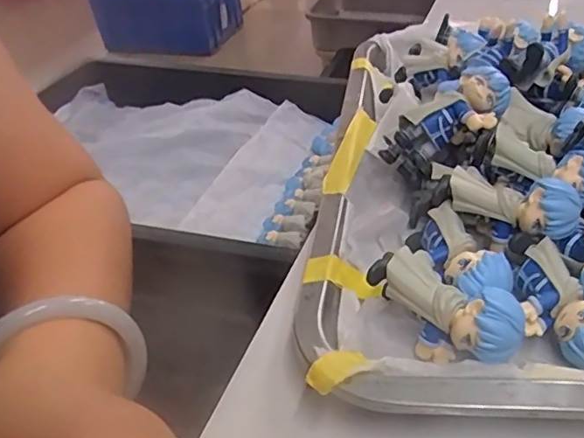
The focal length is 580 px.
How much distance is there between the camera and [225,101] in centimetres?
91.5

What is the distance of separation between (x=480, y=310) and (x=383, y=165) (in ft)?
0.497

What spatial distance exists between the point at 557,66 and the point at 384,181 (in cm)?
11.5

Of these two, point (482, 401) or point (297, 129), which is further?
point (297, 129)

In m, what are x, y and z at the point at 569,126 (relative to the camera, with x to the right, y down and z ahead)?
(0.138, -0.046, 0.274)

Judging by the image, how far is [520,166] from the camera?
0.258 metres

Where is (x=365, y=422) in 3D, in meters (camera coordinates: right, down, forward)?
(0.028, 0.075, 0.210)

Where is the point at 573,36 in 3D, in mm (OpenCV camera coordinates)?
(162, -105, 317)

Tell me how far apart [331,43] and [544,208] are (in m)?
1.458

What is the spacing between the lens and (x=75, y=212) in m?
0.331

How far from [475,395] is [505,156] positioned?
0.119 m

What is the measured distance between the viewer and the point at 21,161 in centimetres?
31.1

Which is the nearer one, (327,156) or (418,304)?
(418,304)

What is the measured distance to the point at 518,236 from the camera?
240mm

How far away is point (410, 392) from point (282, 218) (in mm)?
504

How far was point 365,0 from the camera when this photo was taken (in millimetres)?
1847

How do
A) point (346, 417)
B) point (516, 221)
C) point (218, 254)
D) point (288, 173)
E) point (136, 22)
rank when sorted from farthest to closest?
point (136, 22)
point (288, 173)
point (218, 254)
point (516, 221)
point (346, 417)

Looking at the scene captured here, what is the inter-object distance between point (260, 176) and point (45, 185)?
1.487 ft

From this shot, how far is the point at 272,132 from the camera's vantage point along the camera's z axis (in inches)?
33.18

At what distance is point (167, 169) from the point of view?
857 millimetres

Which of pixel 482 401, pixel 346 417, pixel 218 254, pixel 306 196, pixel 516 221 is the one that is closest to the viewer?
pixel 482 401

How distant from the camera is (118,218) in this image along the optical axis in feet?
1.151

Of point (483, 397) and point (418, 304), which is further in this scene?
point (418, 304)
